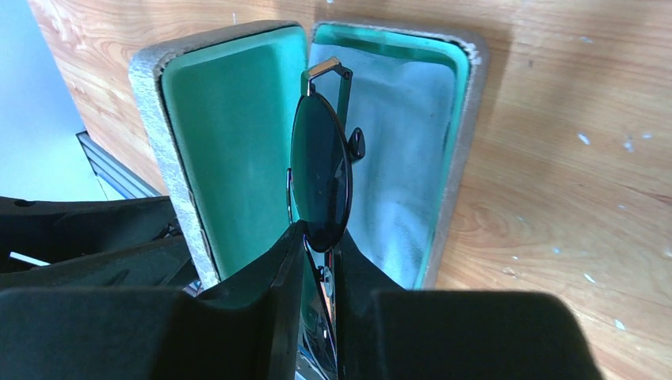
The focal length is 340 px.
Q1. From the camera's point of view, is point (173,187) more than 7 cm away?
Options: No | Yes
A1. Yes

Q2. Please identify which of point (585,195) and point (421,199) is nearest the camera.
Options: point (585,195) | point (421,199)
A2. point (585,195)

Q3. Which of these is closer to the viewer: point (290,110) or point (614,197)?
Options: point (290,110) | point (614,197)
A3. point (614,197)

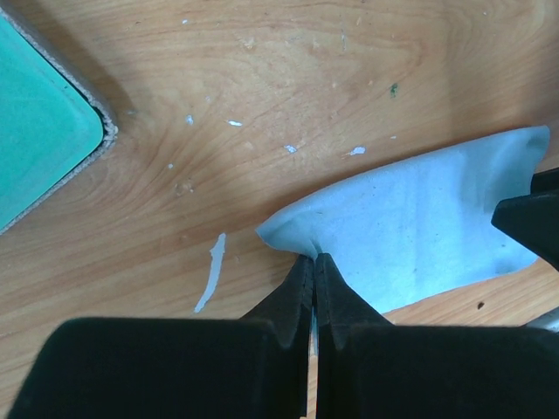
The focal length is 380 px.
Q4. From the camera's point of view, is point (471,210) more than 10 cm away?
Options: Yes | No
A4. Yes

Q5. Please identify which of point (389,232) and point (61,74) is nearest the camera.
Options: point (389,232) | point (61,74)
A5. point (61,74)

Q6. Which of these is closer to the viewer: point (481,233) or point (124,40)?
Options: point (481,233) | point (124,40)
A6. point (124,40)

